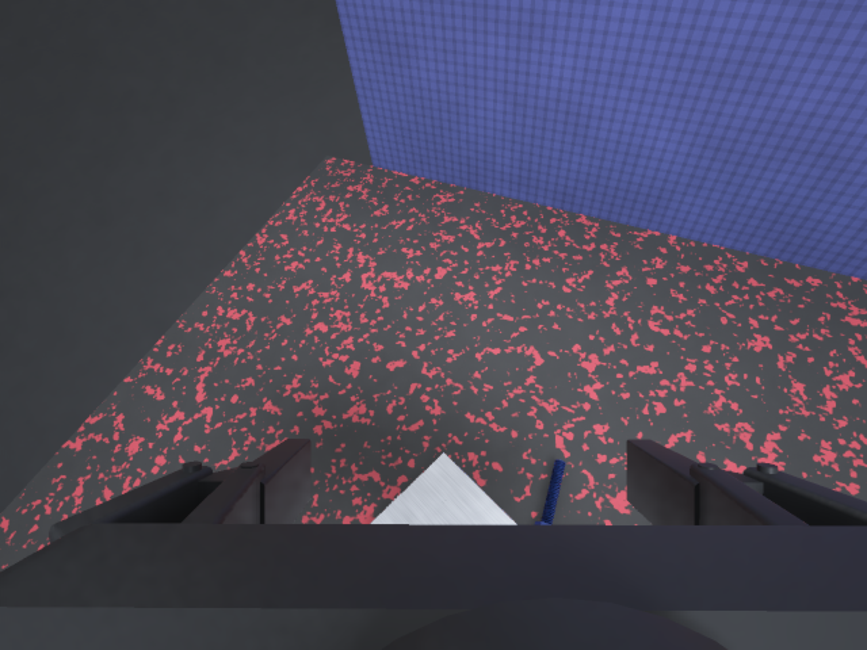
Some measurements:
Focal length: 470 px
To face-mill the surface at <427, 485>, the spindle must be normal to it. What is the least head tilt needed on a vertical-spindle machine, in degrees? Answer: 0
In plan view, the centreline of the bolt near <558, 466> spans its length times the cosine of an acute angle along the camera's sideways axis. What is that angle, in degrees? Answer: 70
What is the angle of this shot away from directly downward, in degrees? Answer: 35
